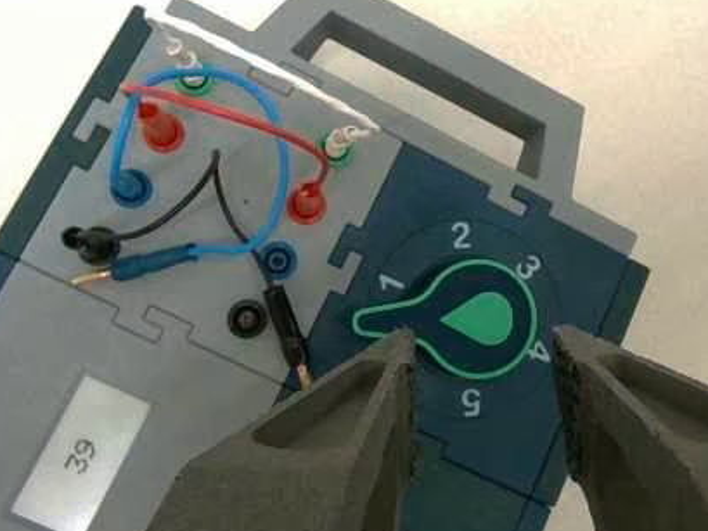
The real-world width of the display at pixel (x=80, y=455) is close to 2.6cm.
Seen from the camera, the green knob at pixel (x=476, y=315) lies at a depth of 26.9cm.
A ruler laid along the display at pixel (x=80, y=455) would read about 5.1cm.
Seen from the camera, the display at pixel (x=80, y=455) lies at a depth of 25.9cm.
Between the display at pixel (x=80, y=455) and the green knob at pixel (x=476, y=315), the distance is 14.6cm.
